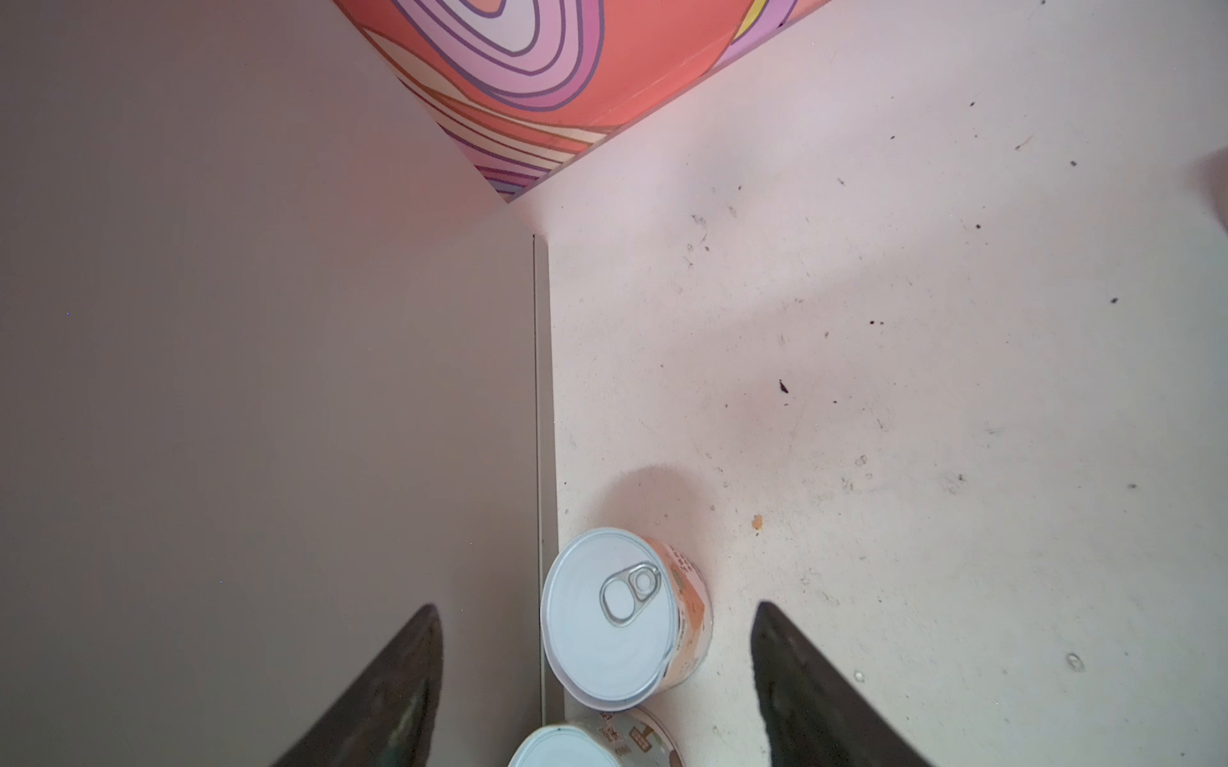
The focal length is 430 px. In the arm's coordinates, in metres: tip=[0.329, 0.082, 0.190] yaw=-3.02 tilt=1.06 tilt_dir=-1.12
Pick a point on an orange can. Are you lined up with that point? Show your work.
Orange can: at (618, 618)
Where the gripper would land if lowered vertically: (753, 630)
Error right in the image ≈ -0.051 m
Error up in the image ≈ 0.005 m
Image right, in the arm's axes = (cos(yaw), sin(yaw)) = (cos(-3.02), sin(-3.02)) = (-0.993, -0.121)
Image up, in the arm's axes = (-sin(yaw), cos(yaw)) = (0.121, -0.993)
Move = error right × image right + error up × image up = -0.051 × (-0.993, -0.121) + 0.005 × (0.121, -0.993) = (0.051, 0.001) m
Target = tip + move = (0.329, 0.082) + (0.051, 0.001) = (0.380, 0.083) m
Distance to move = √(0.051² + 0.001²) = 0.051 m
Lined up (within 0.02 m)? 0.051 ≥ 0.02, so no
